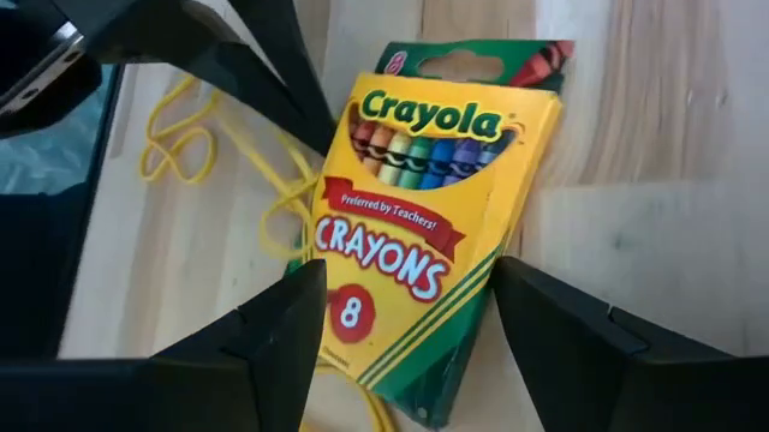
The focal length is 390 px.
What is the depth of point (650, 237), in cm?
9.1
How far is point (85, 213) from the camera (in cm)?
25.0
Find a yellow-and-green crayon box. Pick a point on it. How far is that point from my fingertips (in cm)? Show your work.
Where the fingertips would meet: pixel (420, 280), depth ≈ 10.9 cm
Yellow-and-green crayon box: pixel (410, 239), depth ≈ 10.9 cm
Ahead = object depth - fingertip depth = 10.9 - 10.9 = 0.0 cm
Right of the fingertips ≈ -0.3 cm
Down from the fingertips ≈ -1.1 cm
Total distance = √(ahead² + right² + down²) = √(0.0² + (-0.3)² + (-1.1)²) = 1.1 cm
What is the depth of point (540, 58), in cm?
10.9
